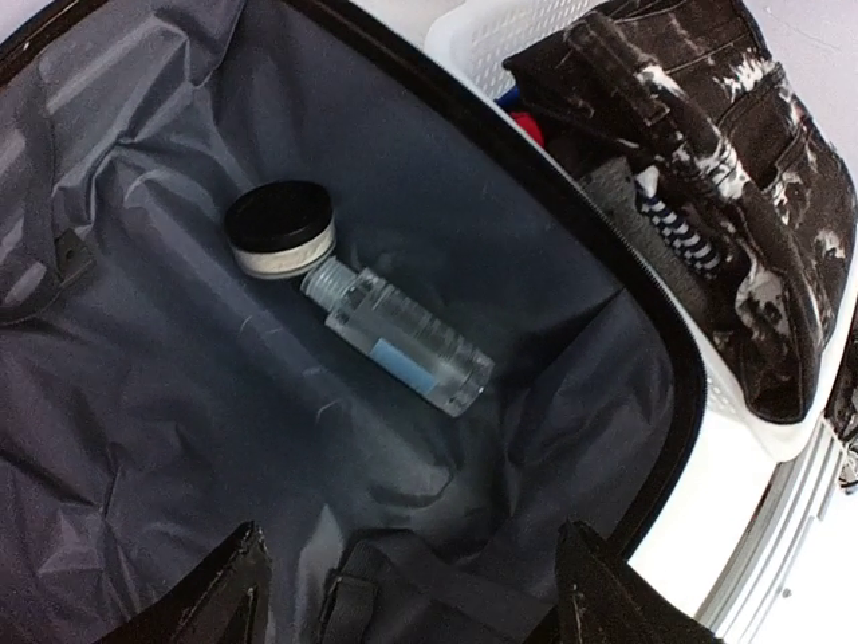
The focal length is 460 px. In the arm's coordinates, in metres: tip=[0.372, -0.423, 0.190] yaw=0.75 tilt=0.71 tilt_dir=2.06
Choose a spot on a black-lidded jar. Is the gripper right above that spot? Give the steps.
Black-lidded jar: pixel (279, 230)
Spot straight below the gripper: (354, 473)
Error right in the image ≈ -0.045 m
Error up in the image ≈ 0.123 m
Image right, in the arm's axes = (cos(yaw), sin(yaw)) = (cos(0.75), sin(0.75)) = (0.732, 0.682)
Image up, in the arm's axes = (-sin(yaw), cos(yaw)) = (-0.682, 0.732)
Move = error right × image right + error up × image up = -0.045 × (0.732, 0.682) + 0.123 × (-0.682, 0.732) = (-0.117, 0.059) m
Goal = tip + move = (0.372, -0.423) + (-0.117, 0.059) = (0.255, -0.364) m
Length of the move = √((-0.117)² + 0.059²) = 0.131 m
Lined up (within 0.02 m)? 0.131 ≥ 0.02, so no
